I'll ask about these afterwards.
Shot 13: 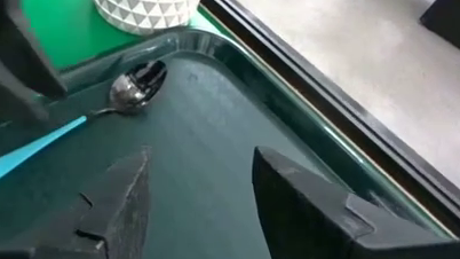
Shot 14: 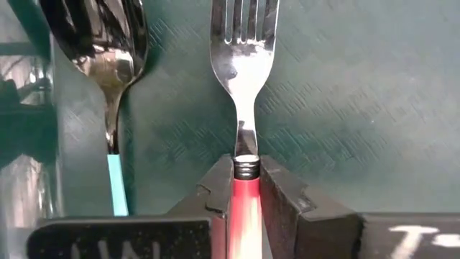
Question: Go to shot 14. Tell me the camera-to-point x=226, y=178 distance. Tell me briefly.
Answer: Point x=226, y=178 sits about 0.080 m away.

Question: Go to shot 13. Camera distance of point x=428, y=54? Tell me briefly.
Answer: It's about 2.110 m away.

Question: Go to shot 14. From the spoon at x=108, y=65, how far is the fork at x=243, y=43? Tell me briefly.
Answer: ~0.060 m

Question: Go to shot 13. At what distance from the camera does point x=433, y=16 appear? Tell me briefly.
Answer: Around 2.226 m.

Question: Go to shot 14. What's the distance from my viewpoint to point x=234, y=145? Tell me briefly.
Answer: It's roughly 0.111 m from the lens.

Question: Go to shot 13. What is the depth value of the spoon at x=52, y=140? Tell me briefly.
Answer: Looks like 0.303 m.

